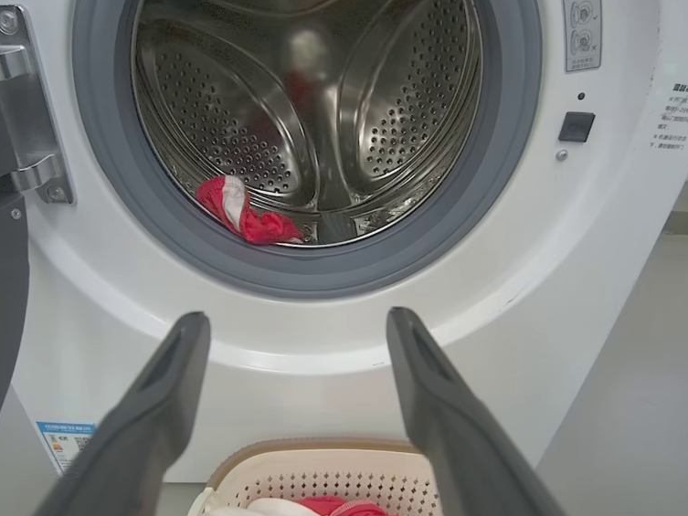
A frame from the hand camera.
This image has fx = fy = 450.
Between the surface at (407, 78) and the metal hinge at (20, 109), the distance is 51.3 centimetres.
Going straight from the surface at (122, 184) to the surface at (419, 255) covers 25.7 centimetres.
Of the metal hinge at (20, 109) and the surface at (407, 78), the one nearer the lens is the metal hinge at (20, 109).
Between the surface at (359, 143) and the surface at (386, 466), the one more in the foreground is the surface at (386, 466).
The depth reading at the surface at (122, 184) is 35.0 centimetres.
